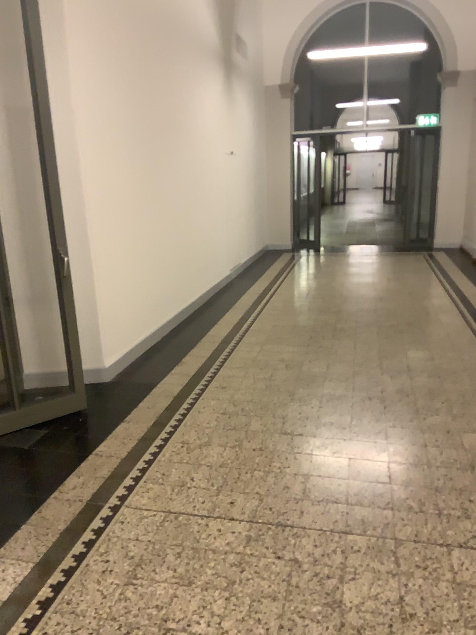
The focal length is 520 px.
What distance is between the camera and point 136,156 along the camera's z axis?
170 inches

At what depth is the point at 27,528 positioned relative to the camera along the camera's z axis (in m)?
2.28

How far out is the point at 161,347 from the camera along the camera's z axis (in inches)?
183

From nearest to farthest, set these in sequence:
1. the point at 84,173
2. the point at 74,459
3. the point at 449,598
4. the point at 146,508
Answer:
the point at 449,598, the point at 146,508, the point at 74,459, the point at 84,173

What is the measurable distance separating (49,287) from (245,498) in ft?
7.10

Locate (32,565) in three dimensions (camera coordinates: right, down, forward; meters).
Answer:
(-0.81, 1.00, 2.06)

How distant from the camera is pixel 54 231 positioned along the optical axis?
10.2ft

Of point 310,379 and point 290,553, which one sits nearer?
point 290,553

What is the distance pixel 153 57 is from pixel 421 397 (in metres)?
3.67

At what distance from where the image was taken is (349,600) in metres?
1.86

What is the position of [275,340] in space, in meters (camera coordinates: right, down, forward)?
(0.34, 0.26, 4.69)

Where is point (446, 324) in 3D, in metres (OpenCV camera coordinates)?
(1.97, 0.14, 4.91)

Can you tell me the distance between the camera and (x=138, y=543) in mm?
2172

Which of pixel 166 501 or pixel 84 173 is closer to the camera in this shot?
pixel 166 501

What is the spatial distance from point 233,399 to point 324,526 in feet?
4.59

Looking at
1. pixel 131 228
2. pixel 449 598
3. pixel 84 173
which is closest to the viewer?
pixel 449 598

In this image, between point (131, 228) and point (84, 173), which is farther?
point (131, 228)

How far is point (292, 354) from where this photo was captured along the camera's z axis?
4328 mm

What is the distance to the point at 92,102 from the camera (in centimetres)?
362

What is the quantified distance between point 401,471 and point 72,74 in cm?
310

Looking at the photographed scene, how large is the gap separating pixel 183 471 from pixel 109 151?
7.96 feet

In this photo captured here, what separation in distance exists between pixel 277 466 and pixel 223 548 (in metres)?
0.67

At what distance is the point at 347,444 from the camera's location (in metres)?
2.91
